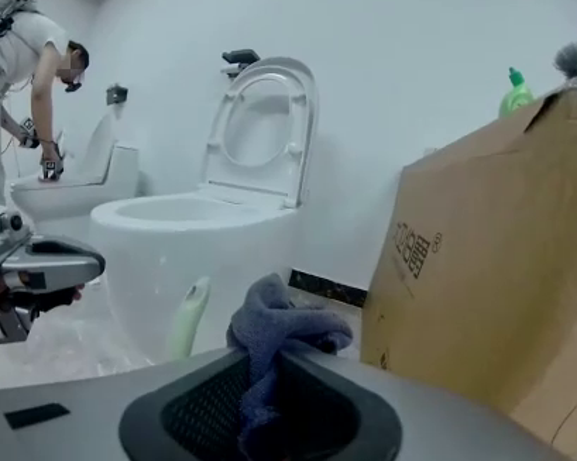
> What's the distance to the point at column 398, row 323 from the camera position? A rough figure will do.
approx. 39 centimeters
> Compare the point at column 415, row 205 with the point at column 404, row 133: which one is closer to the camera?
the point at column 415, row 205
> In three-dimensional space, how far apart are the point at column 415, row 205 and the point at column 274, row 202? A rough figure will do.
approx. 39 centimeters
> How far back from the lens is the point at column 150, row 212? A rough figure will do.
approx. 45 centimeters
> delta depth the point at column 274, row 202 vs the point at column 177, row 209? A rough figure will do.
approx. 10 centimeters
> Can you measure the point at column 98, row 128 to the point at column 177, row 209? A rough figure will do.
approx. 113 centimeters
